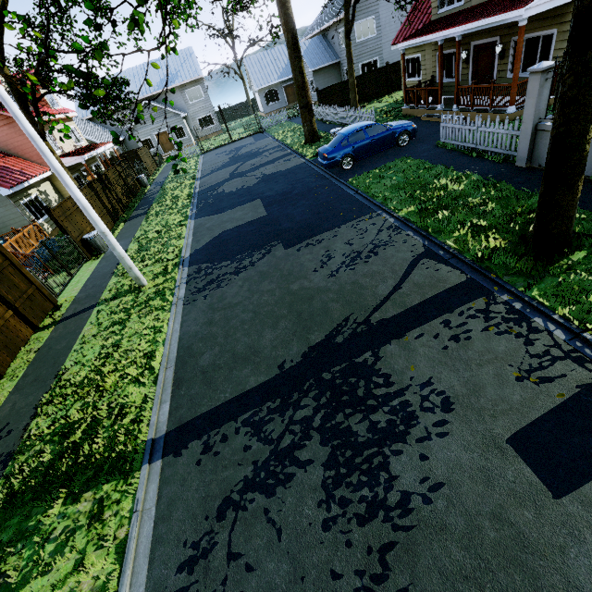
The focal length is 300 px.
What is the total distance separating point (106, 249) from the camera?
14.0 meters

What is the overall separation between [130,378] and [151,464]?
2.30m

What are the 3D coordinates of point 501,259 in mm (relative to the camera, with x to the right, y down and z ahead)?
(4194, -744, 6031)

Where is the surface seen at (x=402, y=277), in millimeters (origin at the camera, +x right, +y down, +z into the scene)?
(2411, -428, 6680)

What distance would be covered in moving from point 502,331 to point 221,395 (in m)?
5.01

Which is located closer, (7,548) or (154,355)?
(7,548)

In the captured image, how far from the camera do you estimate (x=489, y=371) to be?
444 centimetres

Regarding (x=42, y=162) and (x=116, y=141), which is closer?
(x=116, y=141)

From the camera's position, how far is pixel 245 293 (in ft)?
26.2

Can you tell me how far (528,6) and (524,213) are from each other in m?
8.11

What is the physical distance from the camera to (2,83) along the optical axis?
59.0 ft

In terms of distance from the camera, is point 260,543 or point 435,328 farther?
point 435,328

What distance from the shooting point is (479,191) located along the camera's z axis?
27.0 feet

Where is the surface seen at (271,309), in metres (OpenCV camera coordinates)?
(-0.59, 0.32, 7.12)

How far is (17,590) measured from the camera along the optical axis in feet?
12.6

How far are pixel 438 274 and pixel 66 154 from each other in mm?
26612

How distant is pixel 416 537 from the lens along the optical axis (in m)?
3.22

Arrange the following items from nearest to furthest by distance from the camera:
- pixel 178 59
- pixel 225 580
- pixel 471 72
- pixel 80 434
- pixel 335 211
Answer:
pixel 225 580 < pixel 80 434 < pixel 335 211 < pixel 471 72 < pixel 178 59

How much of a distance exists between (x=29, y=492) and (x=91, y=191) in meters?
15.7

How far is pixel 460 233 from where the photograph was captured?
24.0 feet

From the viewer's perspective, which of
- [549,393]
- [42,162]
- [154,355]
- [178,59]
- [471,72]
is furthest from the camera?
[178,59]

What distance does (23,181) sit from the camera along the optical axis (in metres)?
17.7

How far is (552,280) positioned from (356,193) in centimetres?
726
